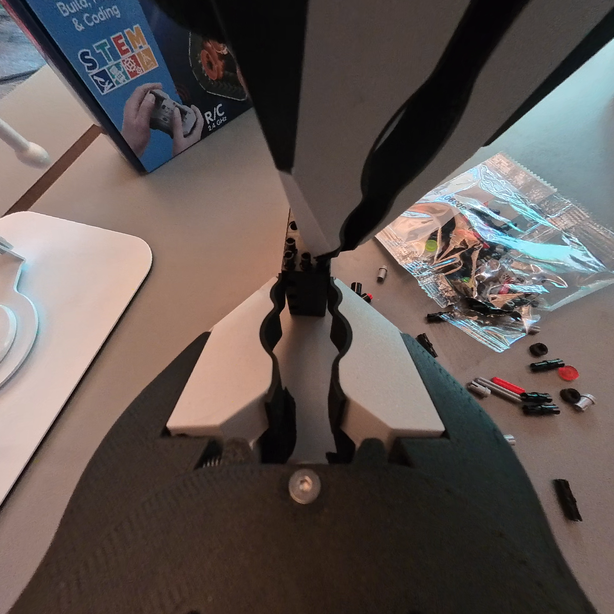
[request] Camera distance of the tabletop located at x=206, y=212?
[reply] 22.1 cm
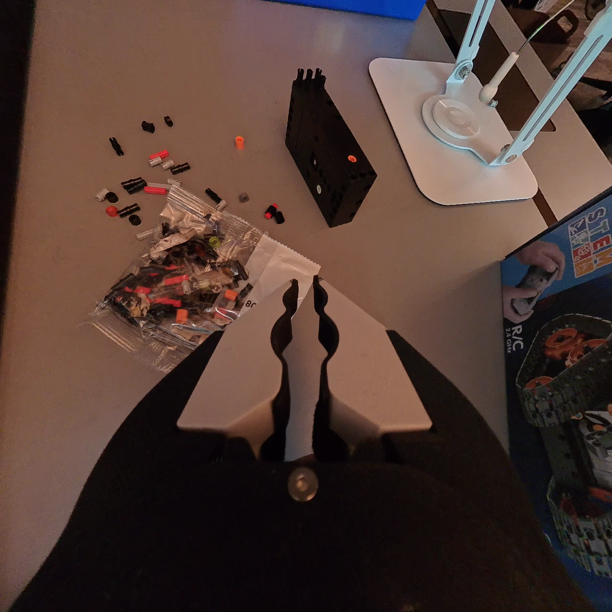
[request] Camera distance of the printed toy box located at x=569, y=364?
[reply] 17.2 cm
